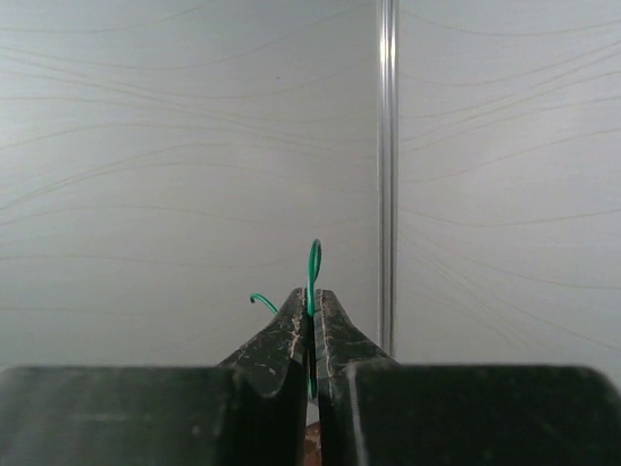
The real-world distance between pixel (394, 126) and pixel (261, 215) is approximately 35 cm.
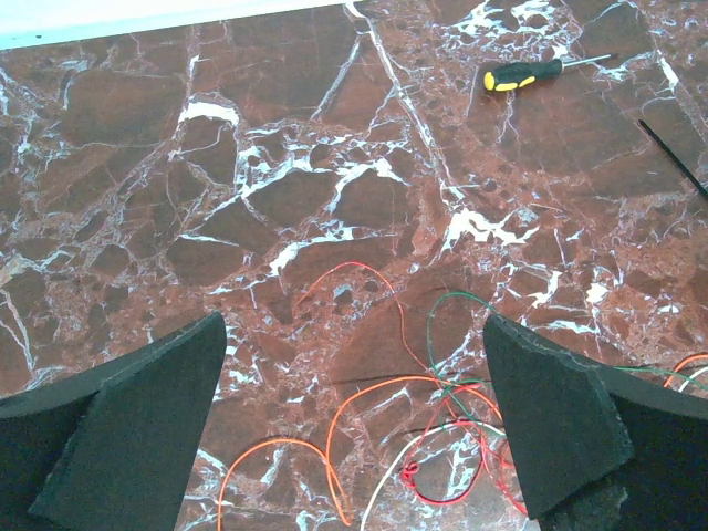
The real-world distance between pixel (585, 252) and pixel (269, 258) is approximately 29 cm.
